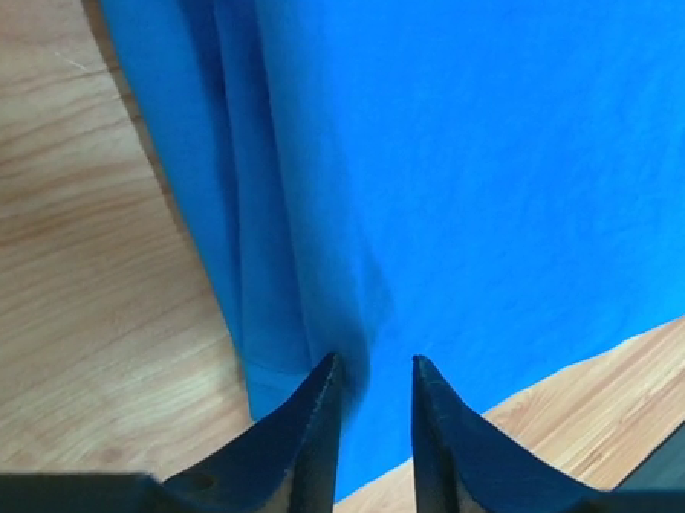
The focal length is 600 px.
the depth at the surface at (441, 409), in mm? 107
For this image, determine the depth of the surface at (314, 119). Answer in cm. 13
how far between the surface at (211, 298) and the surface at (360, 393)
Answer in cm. 5
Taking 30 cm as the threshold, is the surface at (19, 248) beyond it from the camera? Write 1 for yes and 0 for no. 0
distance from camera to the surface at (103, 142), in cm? 13
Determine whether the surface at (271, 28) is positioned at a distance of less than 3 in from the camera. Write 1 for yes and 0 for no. 0
